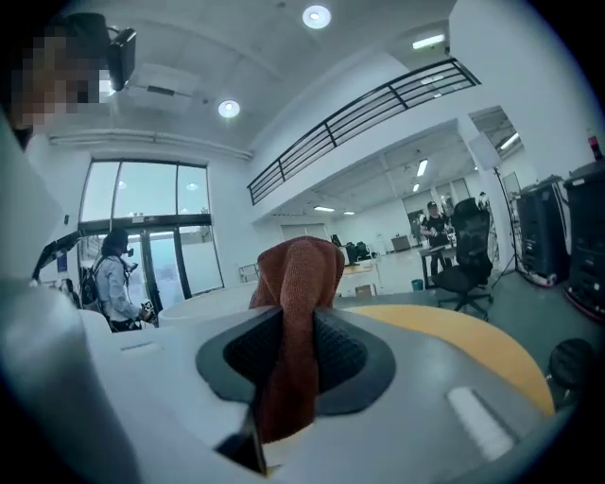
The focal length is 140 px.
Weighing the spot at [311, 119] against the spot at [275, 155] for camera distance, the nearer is the spot at [311, 119].
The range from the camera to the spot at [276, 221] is 480 cm.
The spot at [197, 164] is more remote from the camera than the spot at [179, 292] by 93 cm.
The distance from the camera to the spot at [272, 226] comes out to 466 cm.
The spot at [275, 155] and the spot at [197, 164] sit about 248 cm from each other.
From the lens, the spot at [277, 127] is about 342 cm away.
